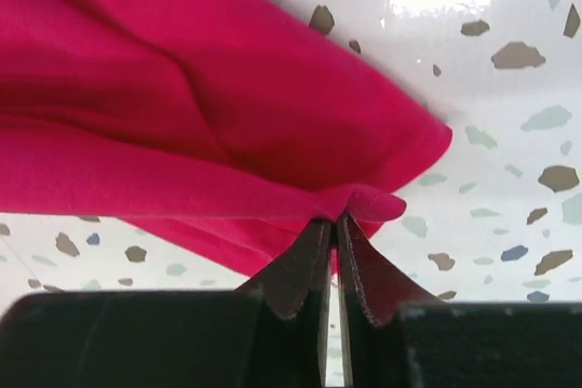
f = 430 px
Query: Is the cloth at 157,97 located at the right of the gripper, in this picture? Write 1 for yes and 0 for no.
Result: 0
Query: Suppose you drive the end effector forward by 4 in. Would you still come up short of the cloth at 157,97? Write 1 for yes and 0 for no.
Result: 0
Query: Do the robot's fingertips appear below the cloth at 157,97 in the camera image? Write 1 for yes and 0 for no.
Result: 1
